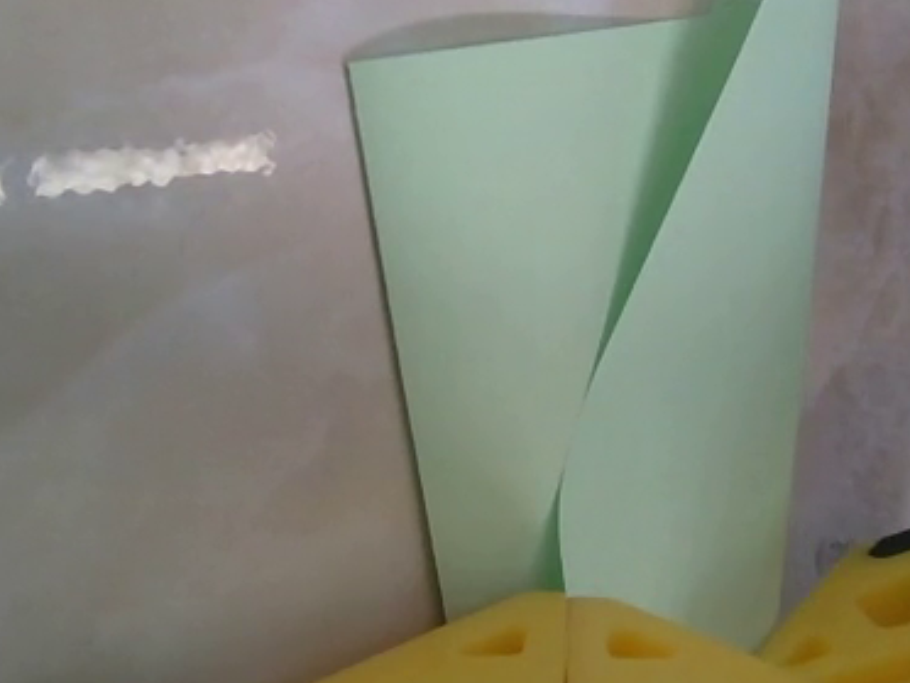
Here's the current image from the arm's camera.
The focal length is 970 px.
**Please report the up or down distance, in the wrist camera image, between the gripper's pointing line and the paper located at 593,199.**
38 mm up.

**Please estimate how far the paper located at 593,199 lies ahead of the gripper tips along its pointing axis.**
Estimated 21 mm.

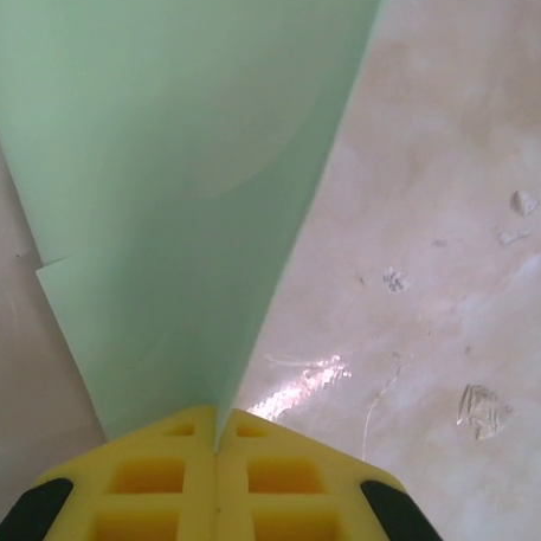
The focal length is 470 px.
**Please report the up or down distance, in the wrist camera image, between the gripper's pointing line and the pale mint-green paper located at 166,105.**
58 mm up.

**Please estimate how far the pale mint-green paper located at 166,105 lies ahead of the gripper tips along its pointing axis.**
Estimated 33 mm.

